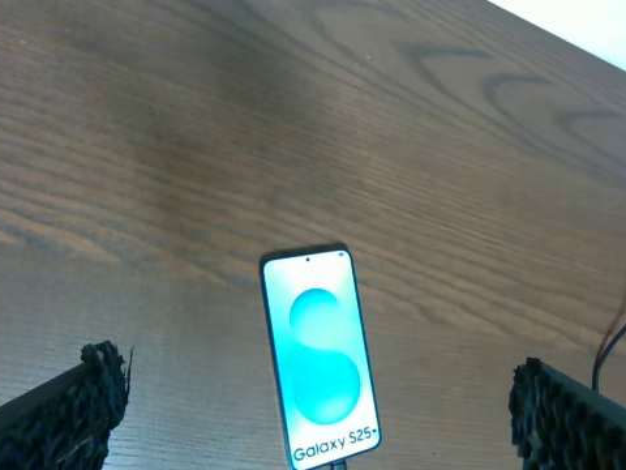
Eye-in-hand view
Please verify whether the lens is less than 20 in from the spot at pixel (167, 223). Yes
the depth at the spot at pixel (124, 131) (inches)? 12.0
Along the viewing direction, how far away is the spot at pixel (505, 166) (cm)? 42.6
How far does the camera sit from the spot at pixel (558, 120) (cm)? 46.4
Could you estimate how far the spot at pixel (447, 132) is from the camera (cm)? 40.7
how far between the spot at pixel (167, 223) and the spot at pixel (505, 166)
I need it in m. 0.329
